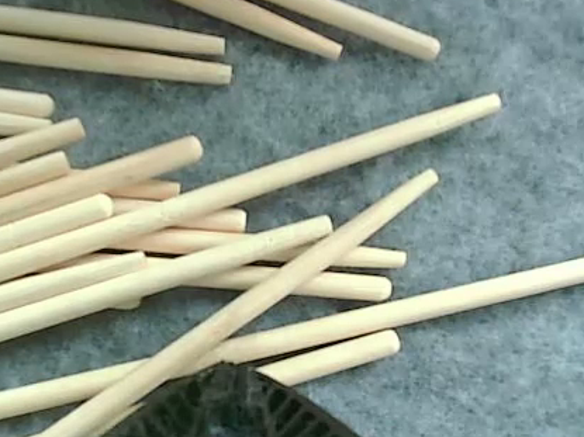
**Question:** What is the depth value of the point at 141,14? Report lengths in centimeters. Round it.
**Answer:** 16 cm

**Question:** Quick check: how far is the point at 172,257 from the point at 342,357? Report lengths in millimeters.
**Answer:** 44 mm

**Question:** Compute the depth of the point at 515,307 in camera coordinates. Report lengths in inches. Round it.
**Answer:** 6 in

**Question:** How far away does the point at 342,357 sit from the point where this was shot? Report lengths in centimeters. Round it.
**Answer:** 14 cm

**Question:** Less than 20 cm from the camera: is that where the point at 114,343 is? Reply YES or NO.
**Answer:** YES

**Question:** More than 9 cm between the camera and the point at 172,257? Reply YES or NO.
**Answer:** YES

